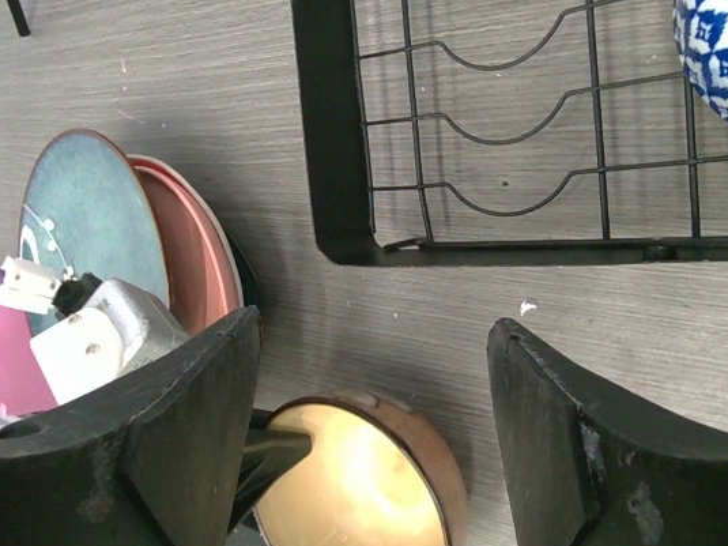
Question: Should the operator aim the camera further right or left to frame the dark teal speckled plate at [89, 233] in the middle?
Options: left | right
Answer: left

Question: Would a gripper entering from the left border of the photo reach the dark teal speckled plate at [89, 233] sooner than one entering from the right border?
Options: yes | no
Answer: yes

